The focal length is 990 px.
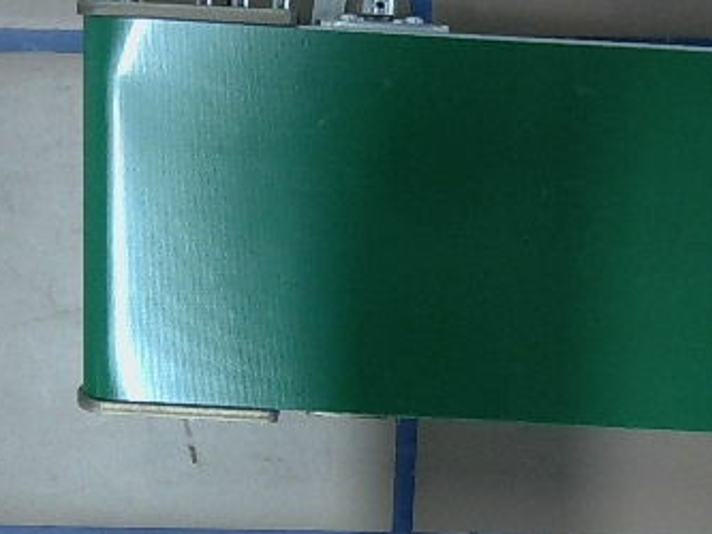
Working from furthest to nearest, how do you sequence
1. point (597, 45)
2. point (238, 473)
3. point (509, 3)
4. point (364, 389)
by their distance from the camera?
1. point (238, 473)
2. point (509, 3)
3. point (364, 389)
4. point (597, 45)

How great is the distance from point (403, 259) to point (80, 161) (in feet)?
0.526

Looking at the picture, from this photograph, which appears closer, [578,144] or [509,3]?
[578,144]

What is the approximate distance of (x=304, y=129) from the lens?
0.372m

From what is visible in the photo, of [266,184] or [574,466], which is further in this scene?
[574,466]

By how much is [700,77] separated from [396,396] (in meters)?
0.166

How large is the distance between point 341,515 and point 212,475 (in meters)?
0.066

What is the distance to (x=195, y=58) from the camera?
36.4cm

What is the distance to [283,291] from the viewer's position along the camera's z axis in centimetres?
38.5

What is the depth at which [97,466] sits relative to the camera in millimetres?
477

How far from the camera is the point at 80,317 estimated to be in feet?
1.507

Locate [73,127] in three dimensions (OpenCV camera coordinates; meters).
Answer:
(-0.127, -0.063, 0.438)

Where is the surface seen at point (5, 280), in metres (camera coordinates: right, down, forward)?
(-0.163, 0.007, 0.454)

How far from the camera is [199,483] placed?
1.579 feet

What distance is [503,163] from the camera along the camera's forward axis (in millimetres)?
379

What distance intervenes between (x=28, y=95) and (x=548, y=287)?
0.788 ft

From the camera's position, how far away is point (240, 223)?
379 mm

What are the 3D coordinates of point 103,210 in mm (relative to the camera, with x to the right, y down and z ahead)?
(-97, -22, 376)

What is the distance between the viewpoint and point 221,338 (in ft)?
1.273

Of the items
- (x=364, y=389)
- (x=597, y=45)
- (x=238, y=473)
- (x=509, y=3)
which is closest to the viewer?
(x=597, y=45)

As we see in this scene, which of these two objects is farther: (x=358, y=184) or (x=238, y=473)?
(x=238, y=473)

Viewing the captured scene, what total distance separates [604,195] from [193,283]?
6.33 inches

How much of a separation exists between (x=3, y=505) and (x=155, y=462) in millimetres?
79
